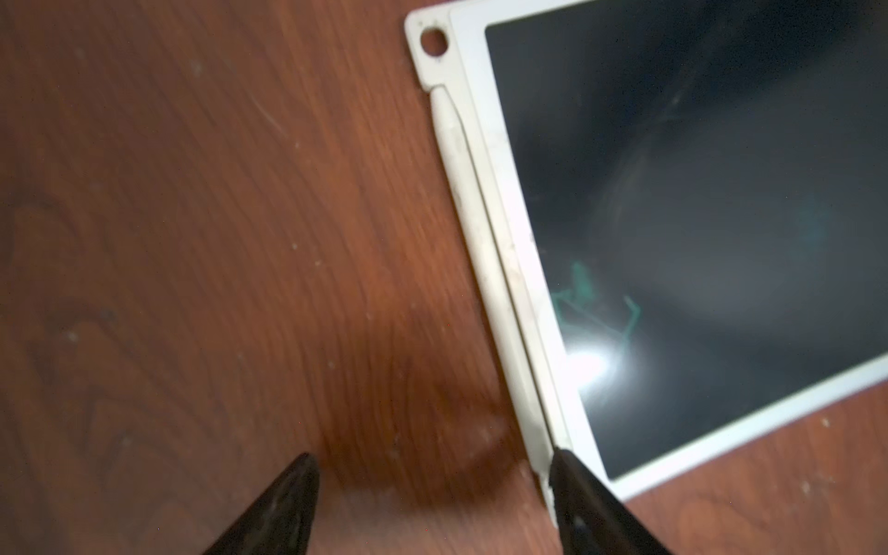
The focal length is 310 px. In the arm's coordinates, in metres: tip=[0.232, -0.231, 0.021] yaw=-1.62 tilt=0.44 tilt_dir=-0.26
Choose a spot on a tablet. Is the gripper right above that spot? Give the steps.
Tablet: pixel (664, 139)
Going straight down, the gripper lands at: (434, 444)
Error right in the image ~ 0.076 m
Error up in the image ~ 0.095 m
Image right, in the arm's axes = (cos(yaw), sin(yaw)) = (cos(-1.62), sin(-1.62)) = (-0.049, -0.999)
Image up, in the arm's axes = (-sin(yaw), cos(yaw)) = (0.999, -0.049)
Move = error right * image right + error up * image up = 0.076 * (-0.049, -0.999) + 0.095 * (0.999, -0.049) = (0.091, -0.081) m
Goal = tip + move = (0.232, -0.231) + (0.091, -0.081) = (0.323, -0.312) m
Distance to move = sqrt(0.091**2 + (-0.081)**2) = 0.122 m
Lined up (within 0.02 m)? 0.122 >= 0.02, so no
